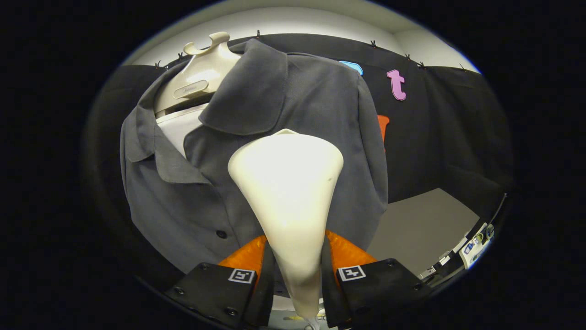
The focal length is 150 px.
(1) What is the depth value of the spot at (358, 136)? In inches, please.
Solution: It's roughly 7 in from the lens.
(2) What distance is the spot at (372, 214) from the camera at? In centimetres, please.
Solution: Estimated at 18 cm.
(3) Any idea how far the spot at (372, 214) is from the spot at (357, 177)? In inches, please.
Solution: The distance is about 3 in.
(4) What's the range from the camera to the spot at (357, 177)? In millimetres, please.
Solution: Somewhere near 176 mm.
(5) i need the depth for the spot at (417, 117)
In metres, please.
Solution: The spot at (417, 117) sits about 0.85 m away.
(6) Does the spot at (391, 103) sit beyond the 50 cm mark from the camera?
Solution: yes
